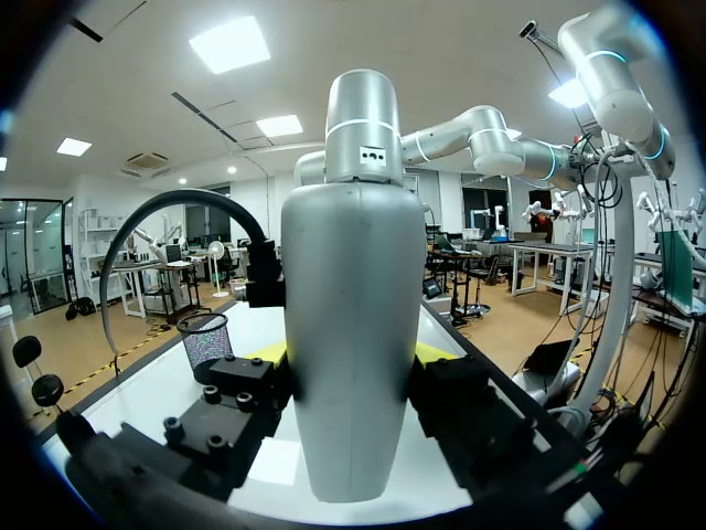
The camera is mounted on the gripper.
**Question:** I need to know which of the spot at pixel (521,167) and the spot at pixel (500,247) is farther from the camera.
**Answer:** The spot at pixel (500,247).

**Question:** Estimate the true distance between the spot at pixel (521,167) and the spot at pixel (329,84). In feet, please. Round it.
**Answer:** Approx. 8ft.

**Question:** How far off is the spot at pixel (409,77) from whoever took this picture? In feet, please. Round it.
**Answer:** Approx. 6ft.

